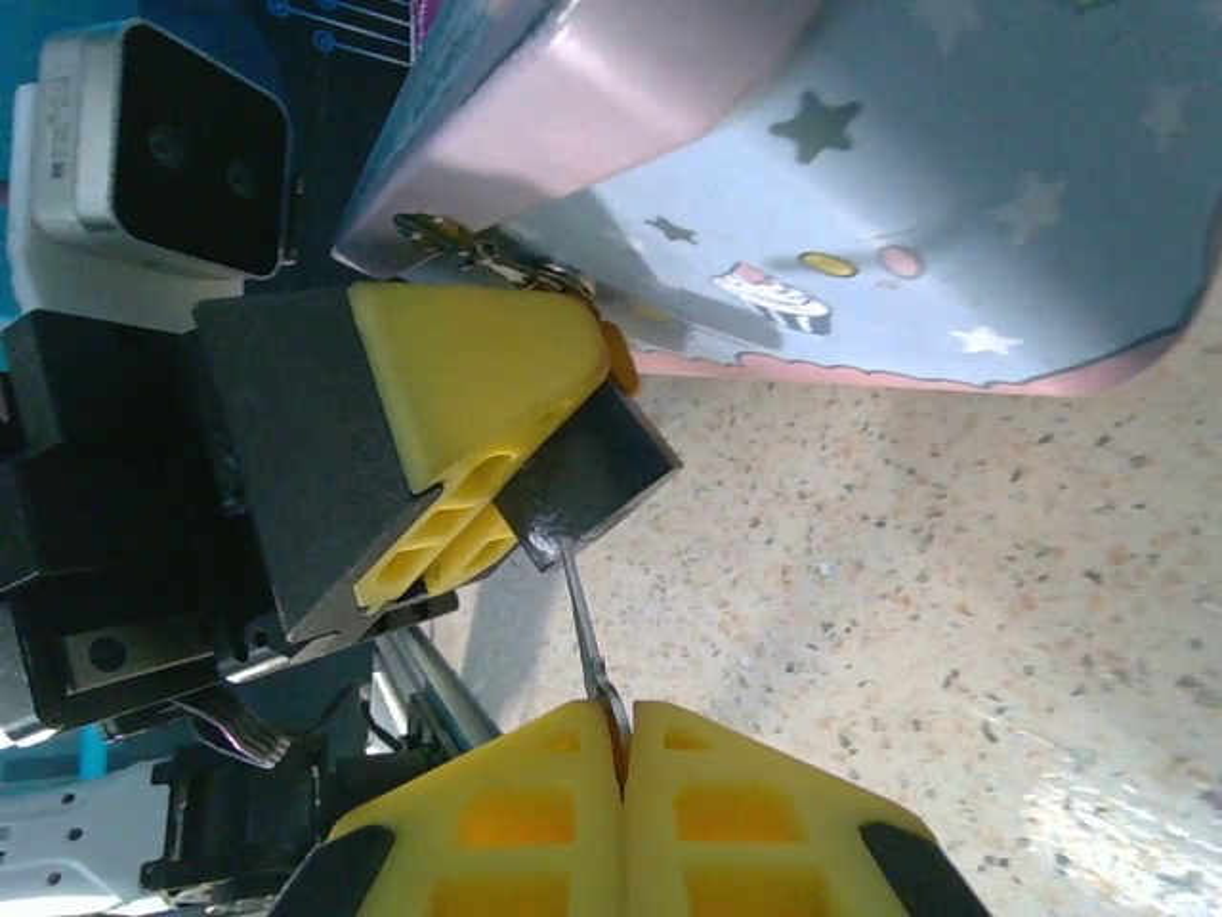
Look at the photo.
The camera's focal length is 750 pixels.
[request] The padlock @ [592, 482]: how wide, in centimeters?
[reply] Something like 1.8 cm.
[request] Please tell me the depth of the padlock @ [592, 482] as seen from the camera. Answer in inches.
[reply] Somewhere near 4.9 in.
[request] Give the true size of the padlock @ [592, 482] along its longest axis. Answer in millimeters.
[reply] Approximately 31 mm.
